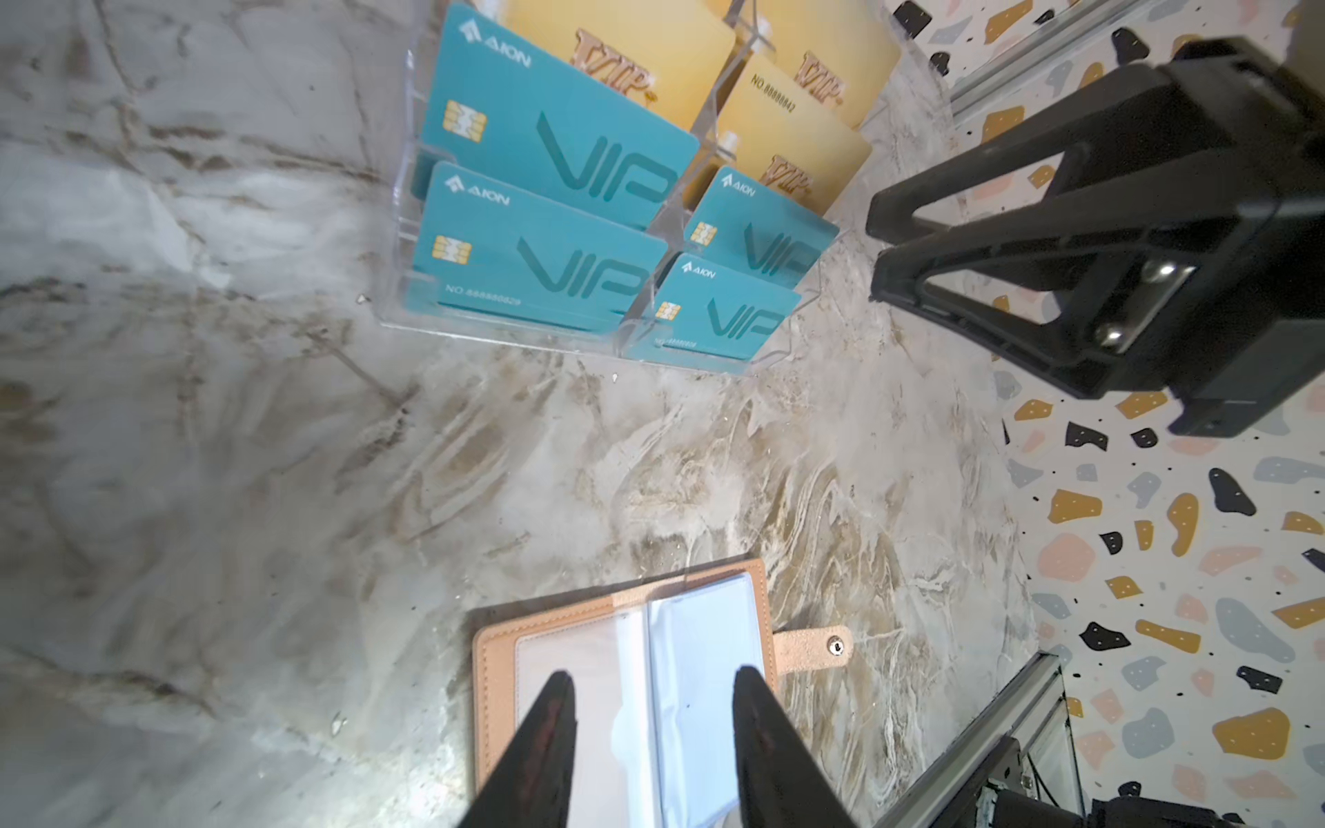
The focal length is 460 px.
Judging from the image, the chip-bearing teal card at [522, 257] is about 8.4 cm long.
